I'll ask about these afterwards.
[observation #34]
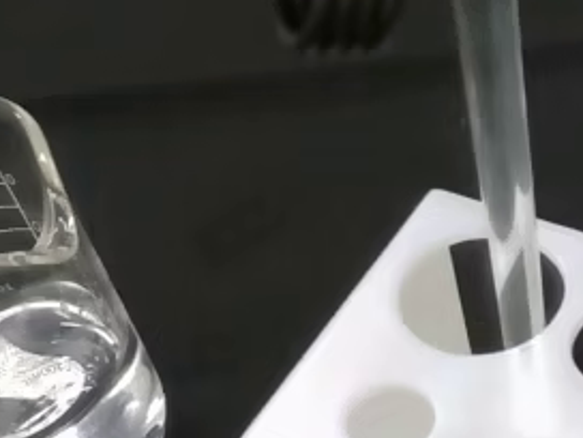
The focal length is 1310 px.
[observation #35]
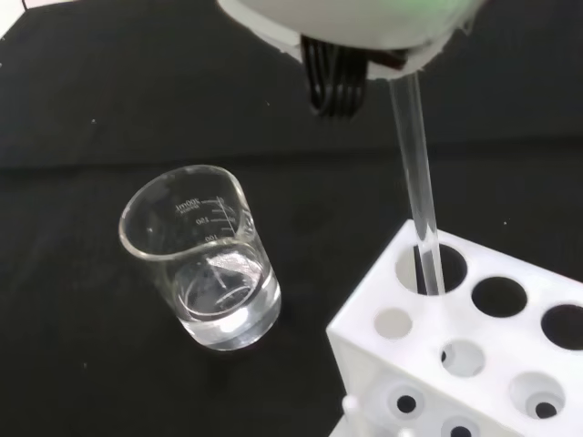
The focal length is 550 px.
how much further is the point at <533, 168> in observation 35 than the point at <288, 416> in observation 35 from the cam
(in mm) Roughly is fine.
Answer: 82
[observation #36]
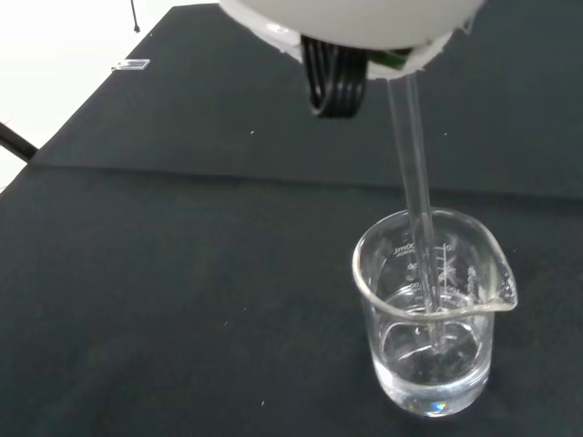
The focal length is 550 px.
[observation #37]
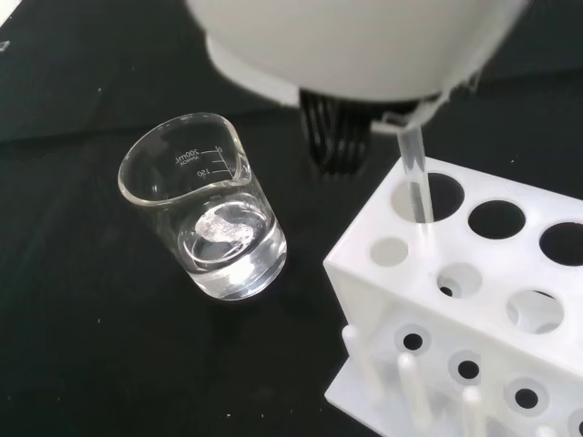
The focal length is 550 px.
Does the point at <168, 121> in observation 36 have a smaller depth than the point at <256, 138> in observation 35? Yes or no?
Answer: no
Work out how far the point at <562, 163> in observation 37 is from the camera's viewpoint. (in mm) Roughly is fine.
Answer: 343
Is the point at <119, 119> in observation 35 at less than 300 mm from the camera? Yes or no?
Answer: no
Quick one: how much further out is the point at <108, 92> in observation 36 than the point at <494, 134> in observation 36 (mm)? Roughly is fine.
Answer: 179
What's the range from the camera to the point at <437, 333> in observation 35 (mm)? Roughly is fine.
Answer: 224
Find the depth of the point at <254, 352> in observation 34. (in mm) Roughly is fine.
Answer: 366
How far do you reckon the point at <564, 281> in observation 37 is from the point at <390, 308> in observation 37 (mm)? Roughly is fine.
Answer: 105
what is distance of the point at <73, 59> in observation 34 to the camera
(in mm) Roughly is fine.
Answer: 485
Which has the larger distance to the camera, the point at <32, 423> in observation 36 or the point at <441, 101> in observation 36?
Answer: point at <441, 101> in observation 36
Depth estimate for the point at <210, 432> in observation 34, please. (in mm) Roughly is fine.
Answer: 350
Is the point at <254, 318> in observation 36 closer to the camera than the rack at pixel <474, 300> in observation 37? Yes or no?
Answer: no
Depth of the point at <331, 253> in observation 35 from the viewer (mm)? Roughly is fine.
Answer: 376
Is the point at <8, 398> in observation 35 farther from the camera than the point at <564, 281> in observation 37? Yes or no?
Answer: yes
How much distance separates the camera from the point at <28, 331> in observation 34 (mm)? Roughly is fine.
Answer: 306
